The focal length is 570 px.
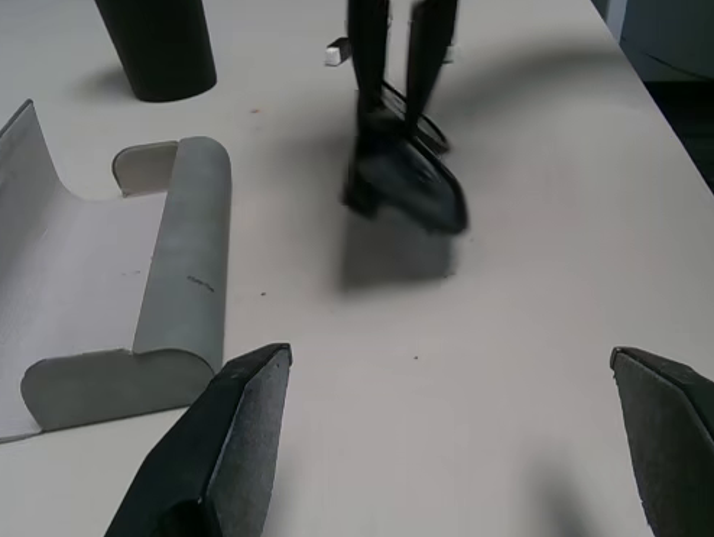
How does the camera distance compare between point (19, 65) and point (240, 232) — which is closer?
point (240, 232)

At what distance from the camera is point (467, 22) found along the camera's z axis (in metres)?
0.494

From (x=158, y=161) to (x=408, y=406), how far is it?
187 millimetres

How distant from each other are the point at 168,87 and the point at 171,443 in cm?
36.7

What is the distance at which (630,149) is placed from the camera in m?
0.284

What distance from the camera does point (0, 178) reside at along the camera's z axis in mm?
229

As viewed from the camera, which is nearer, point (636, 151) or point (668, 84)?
point (636, 151)

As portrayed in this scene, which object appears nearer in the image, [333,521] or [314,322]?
[333,521]

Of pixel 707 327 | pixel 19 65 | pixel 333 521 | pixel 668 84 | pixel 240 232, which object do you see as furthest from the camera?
pixel 668 84

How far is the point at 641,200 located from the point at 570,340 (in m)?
0.100

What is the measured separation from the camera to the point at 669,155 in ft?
0.902

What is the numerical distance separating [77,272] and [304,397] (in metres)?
0.130

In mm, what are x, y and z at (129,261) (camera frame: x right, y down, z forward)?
(-98, -3, 251)

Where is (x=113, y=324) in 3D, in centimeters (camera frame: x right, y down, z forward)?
(-9.1, 2.2, 21.7)

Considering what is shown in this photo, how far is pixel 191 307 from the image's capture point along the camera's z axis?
0.612 feet

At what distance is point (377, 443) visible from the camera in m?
0.161

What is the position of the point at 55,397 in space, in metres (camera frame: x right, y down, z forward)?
(-0.091, 0.039, 0.174)

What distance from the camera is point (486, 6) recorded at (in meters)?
0.531

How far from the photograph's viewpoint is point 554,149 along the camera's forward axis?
29.4cm

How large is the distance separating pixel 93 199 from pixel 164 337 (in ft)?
0.535

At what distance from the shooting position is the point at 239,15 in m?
0.590

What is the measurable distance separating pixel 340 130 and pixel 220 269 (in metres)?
0.152

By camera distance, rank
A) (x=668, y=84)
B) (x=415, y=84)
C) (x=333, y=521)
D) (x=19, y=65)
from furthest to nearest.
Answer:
(x=668, y=84), (x=19, y=65), (x=415, y=84), (x=333, y=521)
